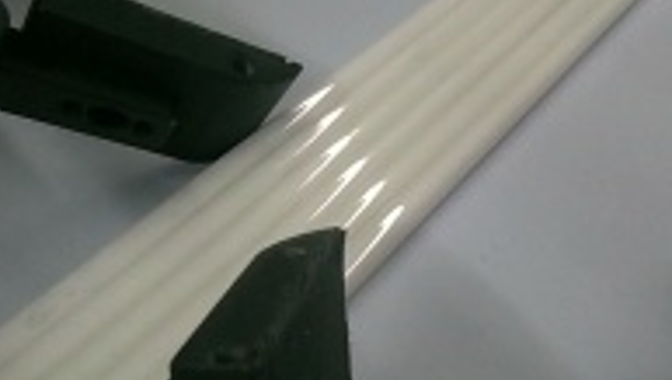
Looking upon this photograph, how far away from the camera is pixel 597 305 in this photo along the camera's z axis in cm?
10.9

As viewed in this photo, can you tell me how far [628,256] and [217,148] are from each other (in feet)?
0.238

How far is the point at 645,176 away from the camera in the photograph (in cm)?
11.8

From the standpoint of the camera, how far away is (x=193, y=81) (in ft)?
0.408

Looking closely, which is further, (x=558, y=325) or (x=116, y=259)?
(x=116, y=259)

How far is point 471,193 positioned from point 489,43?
0.102 ft

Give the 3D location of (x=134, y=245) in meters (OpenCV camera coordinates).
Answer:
(-0.033, 0.010, 0.136)

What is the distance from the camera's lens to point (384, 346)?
116 mm

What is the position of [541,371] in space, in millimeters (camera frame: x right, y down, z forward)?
(30, 26, 106)

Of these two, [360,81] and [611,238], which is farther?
[360,81]

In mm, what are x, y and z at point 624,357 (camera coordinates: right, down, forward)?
(42, 24, 103)

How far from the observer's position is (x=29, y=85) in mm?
117

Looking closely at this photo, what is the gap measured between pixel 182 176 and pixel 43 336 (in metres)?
0.035

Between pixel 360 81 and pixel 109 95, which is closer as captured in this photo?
pixel 109 95

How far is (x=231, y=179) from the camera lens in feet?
0.451

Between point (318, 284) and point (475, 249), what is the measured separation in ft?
0.144

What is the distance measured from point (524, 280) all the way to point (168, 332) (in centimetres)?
5.6

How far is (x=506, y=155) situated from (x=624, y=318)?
0.036 metres

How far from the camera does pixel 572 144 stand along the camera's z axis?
12.6 cm

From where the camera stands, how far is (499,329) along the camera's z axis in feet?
0.366

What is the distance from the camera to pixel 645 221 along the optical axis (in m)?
0.114
